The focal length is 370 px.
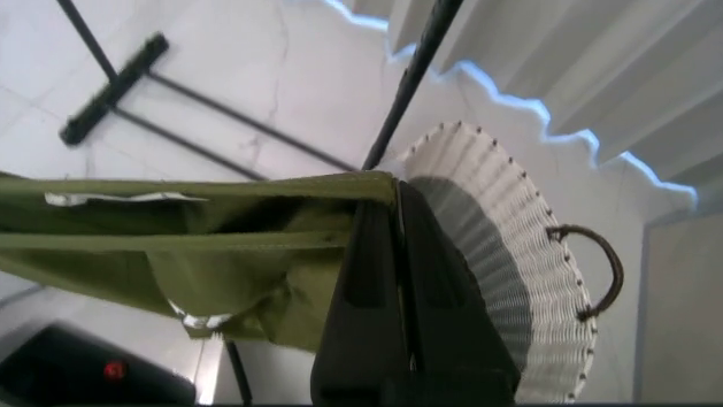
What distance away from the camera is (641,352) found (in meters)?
1.01

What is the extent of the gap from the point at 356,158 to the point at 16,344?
811 millimetres

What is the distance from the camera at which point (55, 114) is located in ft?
3.11

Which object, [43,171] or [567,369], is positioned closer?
[567,369]

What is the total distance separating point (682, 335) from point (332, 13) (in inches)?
54.55

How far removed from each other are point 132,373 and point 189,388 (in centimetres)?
9.3

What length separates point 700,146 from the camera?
1095 millimetres

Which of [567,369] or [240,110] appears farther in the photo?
[240,110]

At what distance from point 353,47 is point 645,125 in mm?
915

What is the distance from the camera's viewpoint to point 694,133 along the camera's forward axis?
3.526 feet

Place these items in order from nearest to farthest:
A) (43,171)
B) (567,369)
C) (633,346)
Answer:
1. (567,369)
2. (43,171)
3. (633,346)

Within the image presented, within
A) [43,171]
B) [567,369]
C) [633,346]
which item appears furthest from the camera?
[633,346]

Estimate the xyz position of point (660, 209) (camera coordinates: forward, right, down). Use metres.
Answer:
(1.219, 0.982, 0.021)

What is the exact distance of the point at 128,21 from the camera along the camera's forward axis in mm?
1097

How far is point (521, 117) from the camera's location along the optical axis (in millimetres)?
1260

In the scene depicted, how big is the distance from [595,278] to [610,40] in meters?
0.66

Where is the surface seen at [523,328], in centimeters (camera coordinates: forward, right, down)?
(69.0, 30.0, 23.1)

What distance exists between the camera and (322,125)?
1.09 meters

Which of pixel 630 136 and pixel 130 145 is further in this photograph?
pixel 630 136

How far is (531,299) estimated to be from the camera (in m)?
0.68

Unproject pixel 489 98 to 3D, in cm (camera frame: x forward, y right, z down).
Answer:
(126.4, 43.2, -35.8)

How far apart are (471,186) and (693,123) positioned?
31.95 inches

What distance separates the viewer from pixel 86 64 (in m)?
1.02
